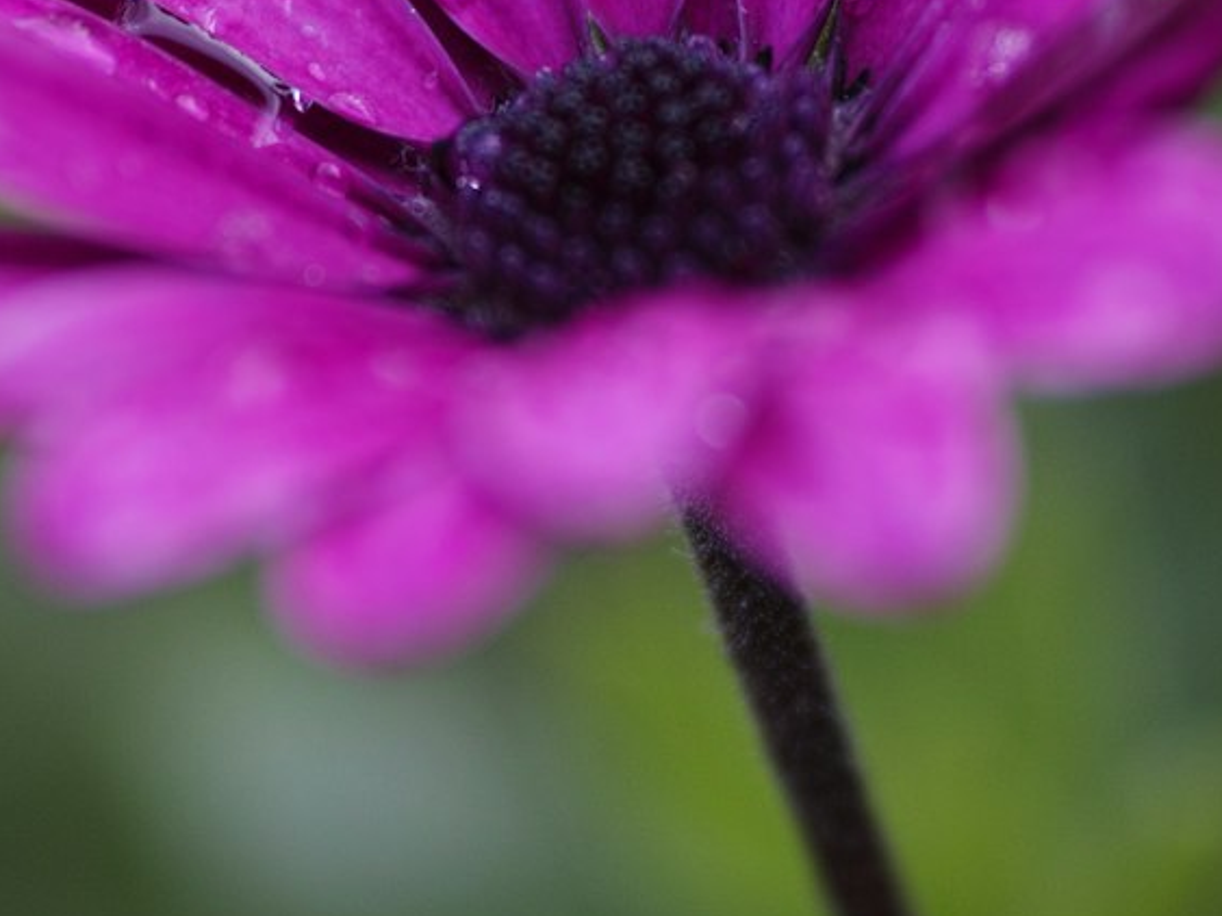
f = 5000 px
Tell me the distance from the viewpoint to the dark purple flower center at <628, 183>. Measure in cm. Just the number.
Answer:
16.2
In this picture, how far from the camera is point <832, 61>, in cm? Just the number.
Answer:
16.6
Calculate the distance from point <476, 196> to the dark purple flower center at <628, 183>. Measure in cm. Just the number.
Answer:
0.6
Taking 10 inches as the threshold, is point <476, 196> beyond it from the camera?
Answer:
No.
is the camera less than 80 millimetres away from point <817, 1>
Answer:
No.
